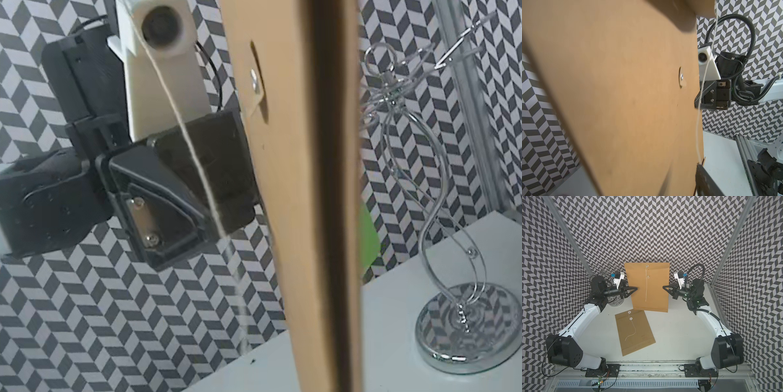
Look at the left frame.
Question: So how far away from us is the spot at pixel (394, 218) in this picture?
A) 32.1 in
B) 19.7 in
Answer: A

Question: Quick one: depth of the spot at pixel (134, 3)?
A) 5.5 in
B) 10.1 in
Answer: B

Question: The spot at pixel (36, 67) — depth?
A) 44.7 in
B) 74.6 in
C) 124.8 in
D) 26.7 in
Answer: D

